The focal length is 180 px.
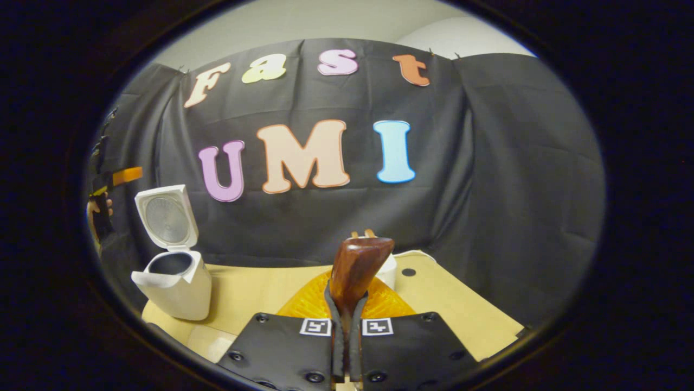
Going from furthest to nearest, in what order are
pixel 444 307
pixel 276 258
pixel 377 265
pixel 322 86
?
1. pixel 276 258
2. pixel 322 86
3. pixel 444 307
4. pixel 377 265

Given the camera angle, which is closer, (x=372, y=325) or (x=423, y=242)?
(x=372, y=325)

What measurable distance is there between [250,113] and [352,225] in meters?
0.708

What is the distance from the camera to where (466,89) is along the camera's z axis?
0.634 m

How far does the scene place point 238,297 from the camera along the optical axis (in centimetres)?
39.5

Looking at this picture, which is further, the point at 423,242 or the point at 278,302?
the point at 423,242

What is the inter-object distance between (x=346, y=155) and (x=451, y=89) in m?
0.810

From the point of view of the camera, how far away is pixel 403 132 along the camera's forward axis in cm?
67.7

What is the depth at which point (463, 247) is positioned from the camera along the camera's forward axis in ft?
2.436

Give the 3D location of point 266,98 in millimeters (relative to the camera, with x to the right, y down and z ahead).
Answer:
(-350, -503, 573)

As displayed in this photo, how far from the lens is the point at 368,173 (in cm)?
69.1

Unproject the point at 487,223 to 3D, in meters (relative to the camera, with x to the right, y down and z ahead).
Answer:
(0.673, 0.126, 0.624)

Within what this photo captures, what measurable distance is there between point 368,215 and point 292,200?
1.048 ft

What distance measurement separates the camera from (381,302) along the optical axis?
3.46 inches

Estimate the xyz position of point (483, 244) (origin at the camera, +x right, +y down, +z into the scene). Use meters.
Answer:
(0.670, 0.244, 0.631)

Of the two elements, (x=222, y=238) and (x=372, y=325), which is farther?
(x=222, y=238)

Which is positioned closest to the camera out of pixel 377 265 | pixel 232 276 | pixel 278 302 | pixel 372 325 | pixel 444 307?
pixel 372 325

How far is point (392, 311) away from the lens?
7.8 centimetres

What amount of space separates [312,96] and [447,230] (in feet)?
3.088

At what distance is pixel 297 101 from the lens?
60.9cm

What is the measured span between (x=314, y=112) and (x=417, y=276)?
0.824 meters

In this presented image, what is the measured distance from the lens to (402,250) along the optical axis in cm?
73.1

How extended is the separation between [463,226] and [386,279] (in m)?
0.612
